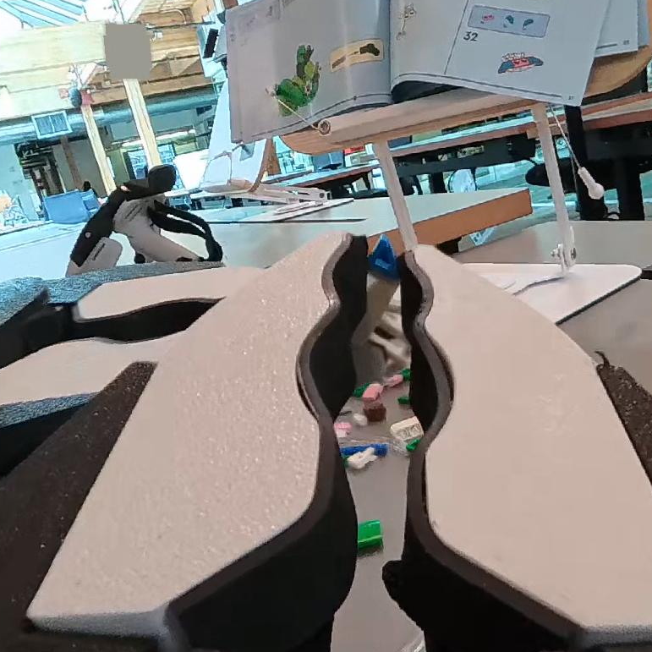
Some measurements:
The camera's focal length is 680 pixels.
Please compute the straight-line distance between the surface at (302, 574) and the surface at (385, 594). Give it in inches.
7.3 inches
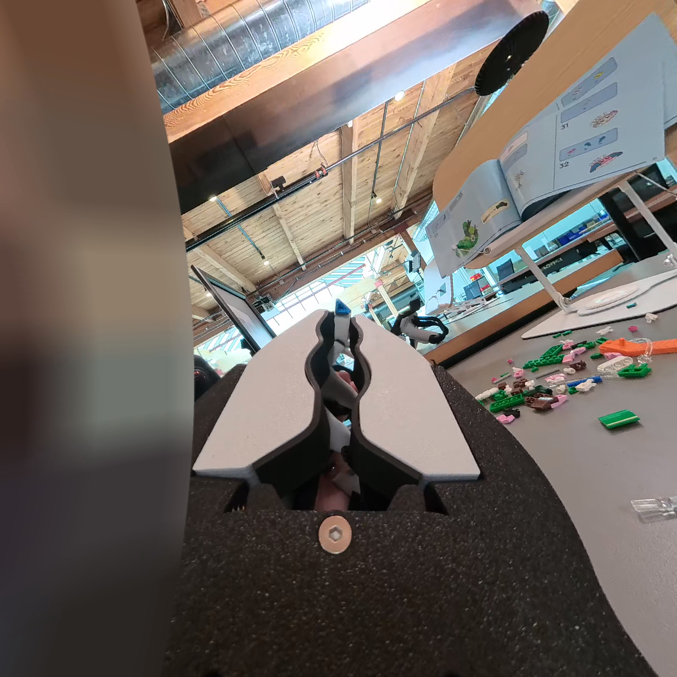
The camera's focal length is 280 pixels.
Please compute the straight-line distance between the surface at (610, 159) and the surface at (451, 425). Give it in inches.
17.8 inches
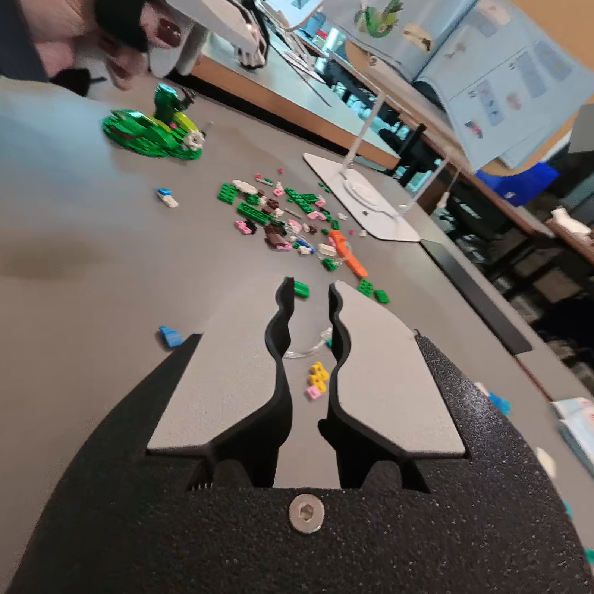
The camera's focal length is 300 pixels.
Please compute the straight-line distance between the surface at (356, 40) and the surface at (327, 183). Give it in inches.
8.0 inches
